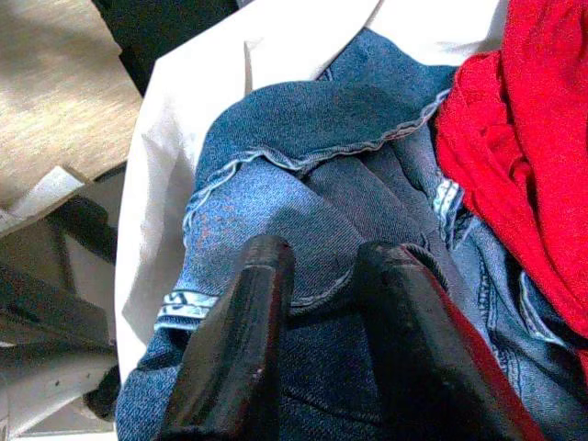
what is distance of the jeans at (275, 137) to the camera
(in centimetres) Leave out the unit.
13.9
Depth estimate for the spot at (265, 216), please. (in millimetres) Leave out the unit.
125
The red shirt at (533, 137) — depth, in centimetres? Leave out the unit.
17.1
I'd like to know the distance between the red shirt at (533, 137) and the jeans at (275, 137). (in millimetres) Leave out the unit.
122
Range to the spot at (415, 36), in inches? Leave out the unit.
8.7
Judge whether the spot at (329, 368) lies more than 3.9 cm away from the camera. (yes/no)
yes
